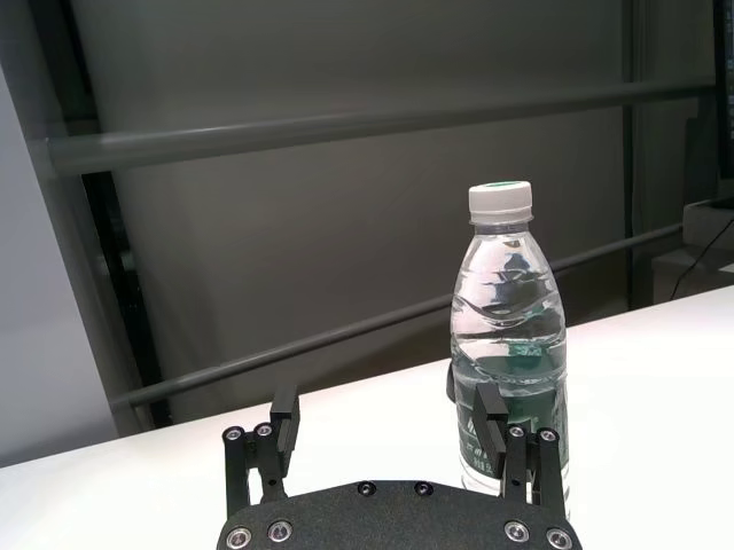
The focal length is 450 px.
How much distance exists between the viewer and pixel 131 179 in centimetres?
72.4

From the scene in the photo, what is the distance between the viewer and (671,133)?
1262mm

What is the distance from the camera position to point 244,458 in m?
0.14

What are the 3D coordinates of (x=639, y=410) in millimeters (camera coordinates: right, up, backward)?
(238, -118, -385)

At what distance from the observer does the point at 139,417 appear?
67.5cm

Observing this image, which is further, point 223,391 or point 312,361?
point 312,361

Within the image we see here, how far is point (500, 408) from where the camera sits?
151 mm

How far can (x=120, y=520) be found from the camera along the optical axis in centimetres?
33.9

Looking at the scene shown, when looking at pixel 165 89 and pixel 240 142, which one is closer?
pixel 240 142

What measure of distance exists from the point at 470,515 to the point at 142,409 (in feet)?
2.48

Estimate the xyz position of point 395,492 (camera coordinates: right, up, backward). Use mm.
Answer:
(8, -51, -106)

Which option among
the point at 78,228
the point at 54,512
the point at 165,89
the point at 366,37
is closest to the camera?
the point at 54,512

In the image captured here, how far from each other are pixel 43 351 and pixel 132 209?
1.209 feet

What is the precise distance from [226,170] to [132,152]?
20.7 cm

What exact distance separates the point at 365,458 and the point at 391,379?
0.13 metres

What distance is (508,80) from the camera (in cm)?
101.0

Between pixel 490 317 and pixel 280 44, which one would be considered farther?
pixel 280 44

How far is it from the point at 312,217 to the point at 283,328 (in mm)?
222

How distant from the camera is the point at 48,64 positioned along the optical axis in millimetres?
684

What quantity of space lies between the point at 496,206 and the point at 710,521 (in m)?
0.24

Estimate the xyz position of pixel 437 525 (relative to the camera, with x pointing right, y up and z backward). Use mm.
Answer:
(16, -54, -97)

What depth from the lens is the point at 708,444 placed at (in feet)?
1.10

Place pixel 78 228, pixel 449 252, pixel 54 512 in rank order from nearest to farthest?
1. pixel 54 512
2. pixel 78 228
3. pixel 449 252
